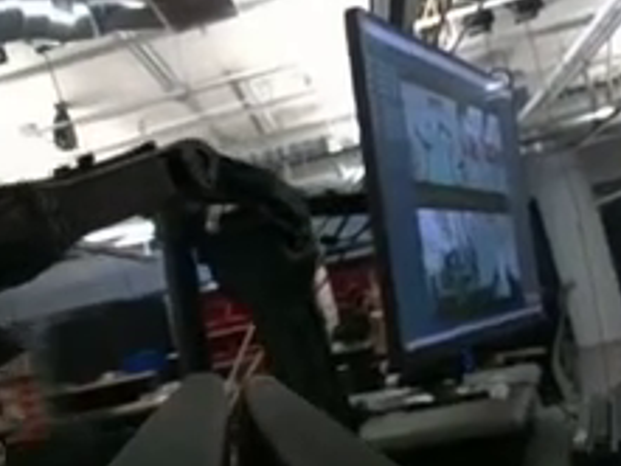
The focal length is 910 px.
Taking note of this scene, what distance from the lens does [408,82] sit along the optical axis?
3.868 feet

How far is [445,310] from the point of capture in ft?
3.827

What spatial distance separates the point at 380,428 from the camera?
117.6cm

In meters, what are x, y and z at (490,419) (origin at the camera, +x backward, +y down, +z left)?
(-1.149, 0.226, -0.211)

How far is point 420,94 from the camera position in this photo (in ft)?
3.986

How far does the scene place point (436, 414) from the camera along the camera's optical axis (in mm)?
1207

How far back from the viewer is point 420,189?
116.4 cm

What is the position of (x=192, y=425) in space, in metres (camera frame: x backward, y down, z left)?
(-0.088, 0.019, 0.012)

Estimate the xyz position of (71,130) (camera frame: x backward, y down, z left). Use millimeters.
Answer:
(-4084, -472, 1099)

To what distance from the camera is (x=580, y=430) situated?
47.79 inches

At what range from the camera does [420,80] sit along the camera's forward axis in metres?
1.222

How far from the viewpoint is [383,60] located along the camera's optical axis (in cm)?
110.9
